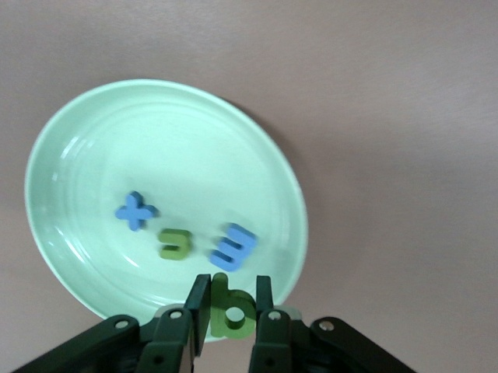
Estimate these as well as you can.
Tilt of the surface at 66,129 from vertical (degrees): 31
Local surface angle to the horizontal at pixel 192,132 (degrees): 2
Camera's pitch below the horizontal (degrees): 70
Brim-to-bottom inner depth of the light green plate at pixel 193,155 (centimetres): 2.6
